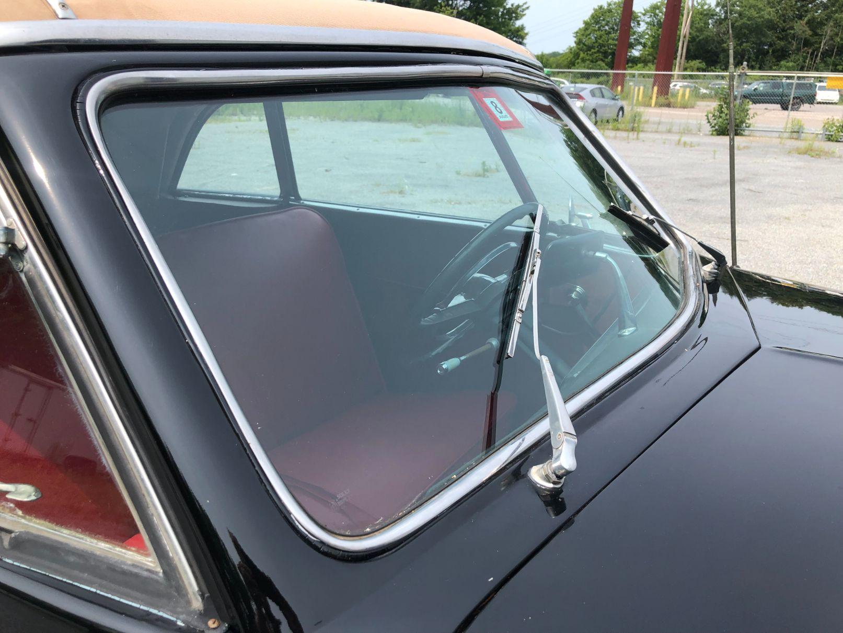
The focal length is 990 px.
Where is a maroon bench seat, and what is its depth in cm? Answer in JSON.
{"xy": [315, 369], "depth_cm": 166.0}
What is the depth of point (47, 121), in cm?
114.6
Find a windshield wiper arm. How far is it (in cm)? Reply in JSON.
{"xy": [552, 394], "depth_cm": 133.5}
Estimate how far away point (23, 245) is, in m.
1.133
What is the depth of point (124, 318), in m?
1.135
